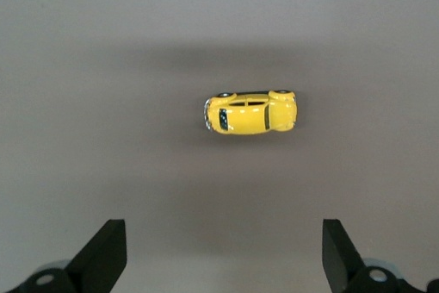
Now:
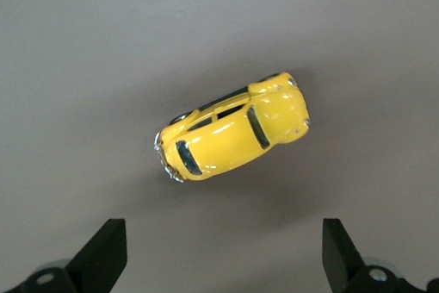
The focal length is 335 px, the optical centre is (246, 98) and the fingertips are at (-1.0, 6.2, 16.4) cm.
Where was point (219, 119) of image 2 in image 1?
[248, 105]
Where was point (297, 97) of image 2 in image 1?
[293, 108]
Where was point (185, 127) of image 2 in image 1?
[227, 101]
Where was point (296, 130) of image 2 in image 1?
[286, 126]
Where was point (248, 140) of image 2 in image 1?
[259, 122]
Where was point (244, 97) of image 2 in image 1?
[265, 97]
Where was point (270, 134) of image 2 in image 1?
[272, 123]
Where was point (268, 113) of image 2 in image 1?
[275, 112]
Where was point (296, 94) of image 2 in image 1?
[293, 106]
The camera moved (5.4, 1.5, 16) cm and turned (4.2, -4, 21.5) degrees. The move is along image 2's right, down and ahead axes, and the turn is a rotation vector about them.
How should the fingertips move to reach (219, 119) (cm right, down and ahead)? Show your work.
In image 1: (248, 105)
Lens distortion: small
With the camera's turn undone = (248, 105) rotated by (-4.2, 4, -21.5) degrees = (278, 124)
Disparity in x = 278 − 219 = 59 px
Pixels from centre = 278 − 246 = 32 px
Depth = (focal length × move right − pixels from centre × move ahead) ÷ disparity = (335 × 5.4 − 32 × 16) ÷ 59 = (1809 − 512) ÷ 59 = 1297 ÷ 59 = 22.0 cm
Right of the camera = (x − centre x) × depth ÷ focal length = (219 − 246) × 22.0 ÷ 335 = -1.8 cm
Down from the camera = (y − centre y) × depth ÷ focal length = (119 − 98) × 22.0 ÷ 335 = 1.4 cm
Offset = (right, down, depth) − fingertips = (-1.8, 1.4, 22.0) − (-1.0, 6.2, 16.4) = (-0.8, -4.8, 5.6) cm
If I closed now, would that point be between the fingertips? no
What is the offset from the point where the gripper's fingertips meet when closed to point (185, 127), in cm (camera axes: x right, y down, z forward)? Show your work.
In image 1: (227, 101)
Lens distortion: small
With the camera's turn undone = (227, 101) rotated by (-4.2, 4, -21.5) degrees = (257, 127)
Disparity in x = 257 − 185 = 72 px
Pixels from centre = 257 − 246 = 11 px
Depth = (focal length × move right − pixels from centre × move ahead) ÷ disparity = (335 × 5.4 − 11 × 16) ÷ 72 = (1809 − 176) ÷ 72 = 1633 ÷ 72 = 22.7 cm
Right of the camera = (x − centre x) × depth ÷ focal length = (185 − 246) × 22.7 ÷ 335 = -4.1 cm
Down from the camera = (y − centre y) × depth ÷ focal length = (127 − 98) × 22.7 ÷ 335 = 2.0 cm
Offset = (right, down, depth) − fingertips = (-4.1, 2.0, 22.7) − (-1.0, 6.2, 16.4) = (-3.1, -4.2, 6.3) cm
If I closed now, would that point be between the fingertips? no
